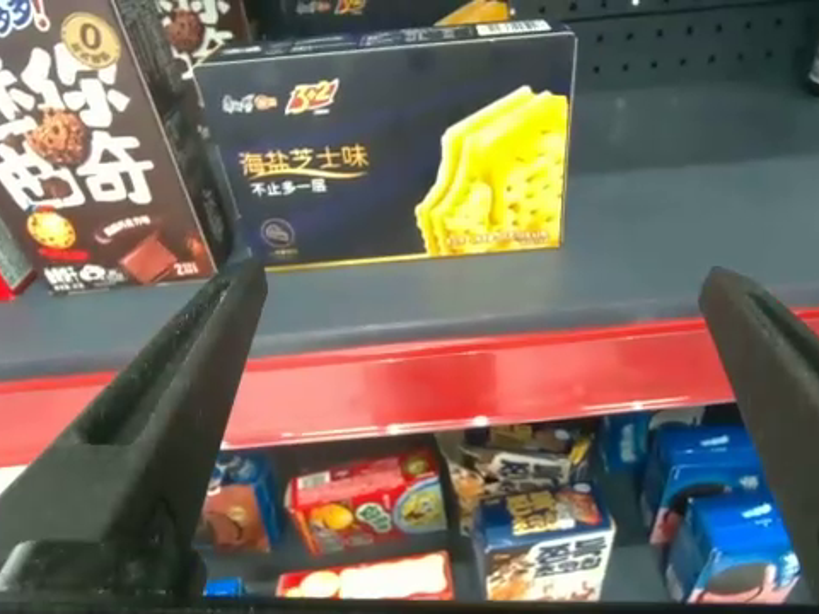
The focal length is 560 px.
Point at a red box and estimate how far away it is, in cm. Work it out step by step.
Location: (367, 502)
Edge pixels: (293, 517), (441, 487)
Apparent size = √((441 - 293)² + (517 - 487)²) = 151 px
Physical size ≈ 15.9 cm
Depth = focal length × physical size / apparent size = 560 × 15.9 / 151 = 59.0 cm
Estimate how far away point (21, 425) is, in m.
0.267
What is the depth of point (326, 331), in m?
0.264
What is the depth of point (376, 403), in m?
0.265
